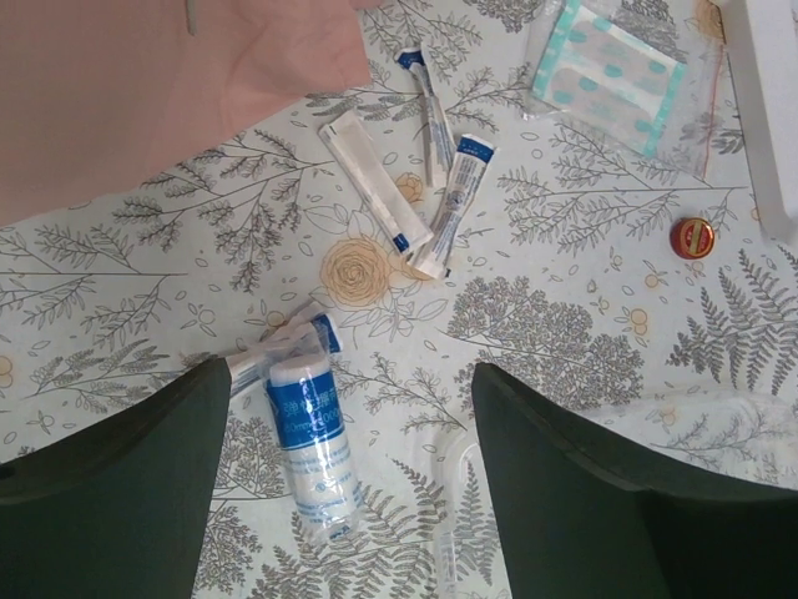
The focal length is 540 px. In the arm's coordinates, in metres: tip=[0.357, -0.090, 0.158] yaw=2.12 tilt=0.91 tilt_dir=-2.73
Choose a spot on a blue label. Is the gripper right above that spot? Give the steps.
Blue label: pixel (304, 402)
Spot straight below the gripper: (312, 347)
Gap right in the image ≈ -0.005 m
Gap up in the image ≈ -0.025 m
Image right, in the arm's axes = (cos(yaw), sin(yaw)) = (cos(2.12), sin(2.12)) = (-0.522, 0.853)
Image up, in the arm's axes = (-sin(yaw), cos(yaw)) = (-0.853, -0.522)
Move = gap right × image right + gap up × image up = -0.005 × (-0.522, 0.853) + (-0.025) × (-0.853, -0.522) = (0.024, 0.009) m
Goal = tip + move = (0.357, -0.090) + (0.024, 0.009) = (0.381, -0.081) m
Distance to move = √(0.024² + 0.009²) = 0.026 m
Lined up (within 0.02 m)? 0.026 ≥ 0.02, so no
